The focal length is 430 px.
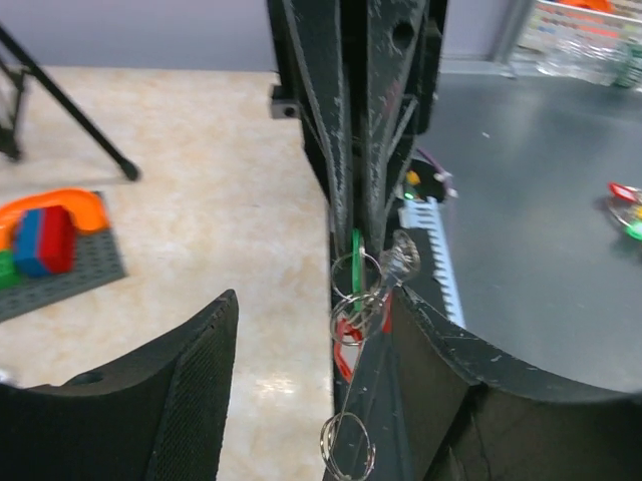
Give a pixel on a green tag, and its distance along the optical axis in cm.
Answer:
(355, 263), 15.4 cm

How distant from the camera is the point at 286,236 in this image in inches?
19.33

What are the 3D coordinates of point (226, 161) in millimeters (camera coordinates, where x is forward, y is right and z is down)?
(559, -123, -102)

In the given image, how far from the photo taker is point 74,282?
43.1 centimetres

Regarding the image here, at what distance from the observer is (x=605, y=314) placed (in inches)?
17.55

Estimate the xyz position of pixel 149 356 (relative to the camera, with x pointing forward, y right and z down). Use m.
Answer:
(0.084, -0.033, 0.023)

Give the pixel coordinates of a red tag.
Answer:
(346, 336)

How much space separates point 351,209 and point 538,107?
2.049ft

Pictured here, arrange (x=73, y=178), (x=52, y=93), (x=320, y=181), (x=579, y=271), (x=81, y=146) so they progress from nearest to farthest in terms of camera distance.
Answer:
(x=320, y=181)
(x=52, y=93)
(x=579, y=271)
(x=73, y=178)
(x=81, y=146)

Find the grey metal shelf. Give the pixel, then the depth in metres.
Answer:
(537,251), 0.492 metres

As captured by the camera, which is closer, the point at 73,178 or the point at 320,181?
the point at 320,181

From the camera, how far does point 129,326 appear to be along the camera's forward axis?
41.5 centimetres

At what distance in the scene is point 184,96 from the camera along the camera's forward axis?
63.7cm

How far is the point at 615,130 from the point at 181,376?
74.2 cm

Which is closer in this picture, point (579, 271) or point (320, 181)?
point (320, 181)

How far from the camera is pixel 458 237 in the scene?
0.498m

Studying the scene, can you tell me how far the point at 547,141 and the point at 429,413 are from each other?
0.616m

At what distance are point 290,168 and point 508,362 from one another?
0.487 metres

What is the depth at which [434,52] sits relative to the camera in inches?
6.93

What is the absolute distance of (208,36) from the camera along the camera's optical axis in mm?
686
